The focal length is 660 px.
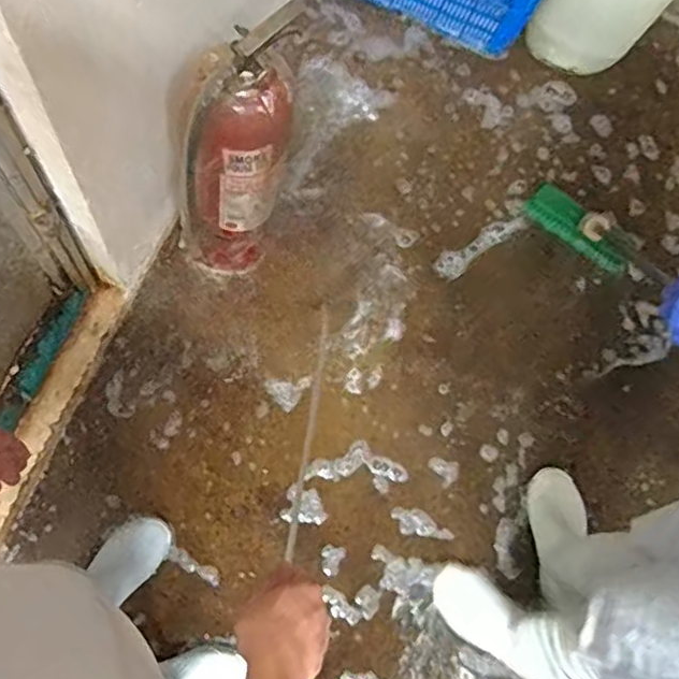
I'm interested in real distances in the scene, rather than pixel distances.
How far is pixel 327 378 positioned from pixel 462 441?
328 millimetres

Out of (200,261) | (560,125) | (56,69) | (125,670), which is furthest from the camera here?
(560,125)

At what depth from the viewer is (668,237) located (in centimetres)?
170.0

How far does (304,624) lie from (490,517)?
3.236ft

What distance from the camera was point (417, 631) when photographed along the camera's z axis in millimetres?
1375

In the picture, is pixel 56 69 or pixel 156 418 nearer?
pixel 56 69

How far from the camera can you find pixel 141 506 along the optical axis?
1.356 m

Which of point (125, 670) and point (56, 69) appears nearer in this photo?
point (125, 670)

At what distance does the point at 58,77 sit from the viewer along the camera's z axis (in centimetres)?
76.7

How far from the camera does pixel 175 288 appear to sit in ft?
4.843

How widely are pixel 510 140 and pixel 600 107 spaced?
0.269 metres

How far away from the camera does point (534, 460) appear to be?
1.505 m

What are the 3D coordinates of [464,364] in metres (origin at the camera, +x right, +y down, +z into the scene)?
(0.277, 0.059, 1.536)

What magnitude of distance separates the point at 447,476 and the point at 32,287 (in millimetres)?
942

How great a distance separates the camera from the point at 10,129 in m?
0.792

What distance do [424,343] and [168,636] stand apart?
83.8 cm

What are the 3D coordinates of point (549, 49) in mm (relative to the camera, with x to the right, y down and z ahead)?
(511, -717, 1723)

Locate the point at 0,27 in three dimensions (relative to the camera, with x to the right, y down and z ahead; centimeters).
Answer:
(-33.6, -30.9, 62.1)

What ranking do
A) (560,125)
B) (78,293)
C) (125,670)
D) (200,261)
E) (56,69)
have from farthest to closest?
(560,125) → (200,261) → (78,293) → (56,69) → (125,670)

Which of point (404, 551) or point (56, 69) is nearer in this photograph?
point (56, 69)

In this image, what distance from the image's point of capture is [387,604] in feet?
4.524

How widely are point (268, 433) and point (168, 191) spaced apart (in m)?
0.551

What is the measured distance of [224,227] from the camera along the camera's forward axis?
50.44 inches
